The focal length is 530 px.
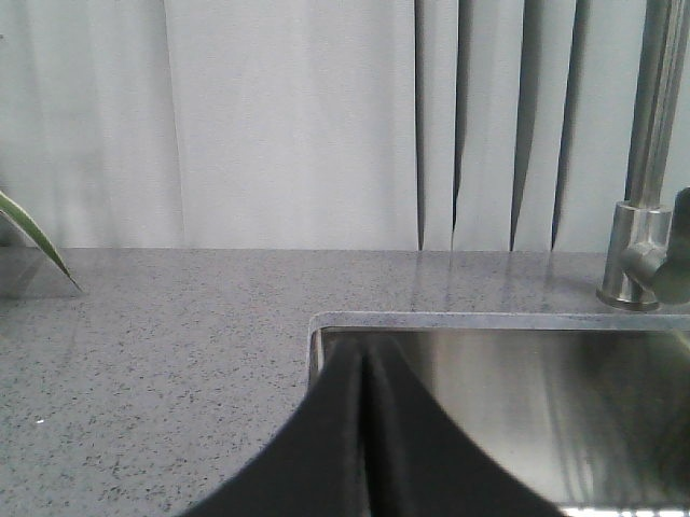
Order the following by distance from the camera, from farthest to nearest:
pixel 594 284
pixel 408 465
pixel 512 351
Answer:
pixel 594 284 → pixel 512 351 → pixel 408 465

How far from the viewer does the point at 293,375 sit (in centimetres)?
36.1

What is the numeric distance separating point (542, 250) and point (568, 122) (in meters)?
0.145

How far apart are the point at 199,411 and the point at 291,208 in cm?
31.2

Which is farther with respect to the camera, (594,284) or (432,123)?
(432,123)

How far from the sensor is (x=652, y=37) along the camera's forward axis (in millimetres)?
417

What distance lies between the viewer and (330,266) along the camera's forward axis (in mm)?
558

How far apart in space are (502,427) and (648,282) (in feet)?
0.566

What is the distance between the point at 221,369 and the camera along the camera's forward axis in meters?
0.364

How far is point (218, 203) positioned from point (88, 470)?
35.5cm

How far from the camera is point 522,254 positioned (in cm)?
60.0

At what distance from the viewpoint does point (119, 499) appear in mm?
257

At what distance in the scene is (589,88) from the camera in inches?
22.21

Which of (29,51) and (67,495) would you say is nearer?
(67,495)

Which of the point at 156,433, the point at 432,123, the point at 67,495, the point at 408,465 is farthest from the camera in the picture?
the point at 432,123

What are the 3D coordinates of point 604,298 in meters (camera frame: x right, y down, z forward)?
(0.246, 0.057, 0.486)

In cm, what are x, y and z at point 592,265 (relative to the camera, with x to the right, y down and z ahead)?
(27.8, 3.2, 57.4)

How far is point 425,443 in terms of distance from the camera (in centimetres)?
6.9

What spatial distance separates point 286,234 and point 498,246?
0.244 metres

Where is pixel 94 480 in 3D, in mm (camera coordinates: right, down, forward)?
(-119, 123, 268)

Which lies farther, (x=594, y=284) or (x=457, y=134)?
(x=457, y=134)

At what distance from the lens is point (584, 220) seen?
608 mm
